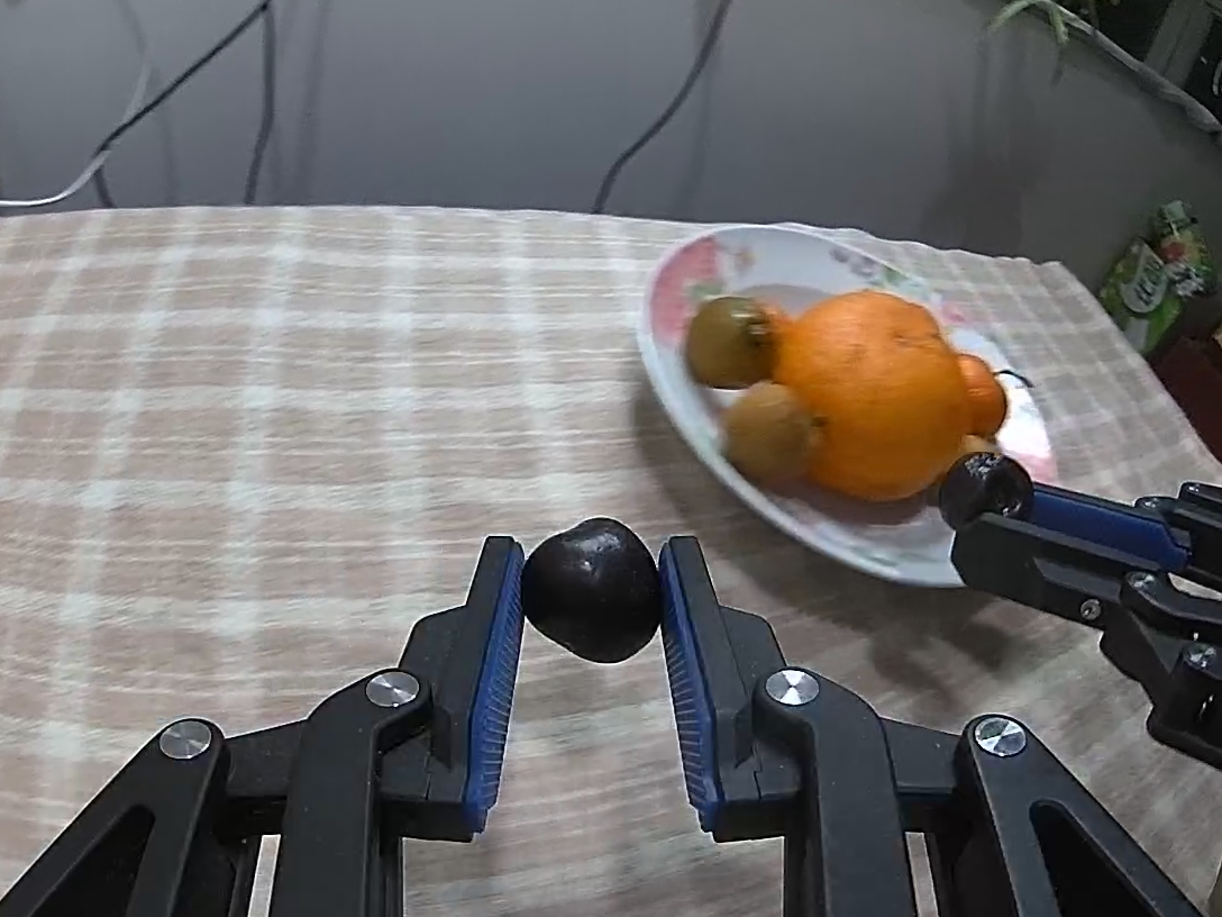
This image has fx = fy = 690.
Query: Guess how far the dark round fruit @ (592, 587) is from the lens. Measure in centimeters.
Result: Looks like 11.0 cm.
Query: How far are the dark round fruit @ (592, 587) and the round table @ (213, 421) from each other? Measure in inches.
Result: Roughly 5.9 in in a straight line.
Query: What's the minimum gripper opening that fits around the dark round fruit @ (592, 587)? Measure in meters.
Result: roughly 0.026 m
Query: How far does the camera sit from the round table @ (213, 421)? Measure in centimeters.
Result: Depth: 19.6 cm.
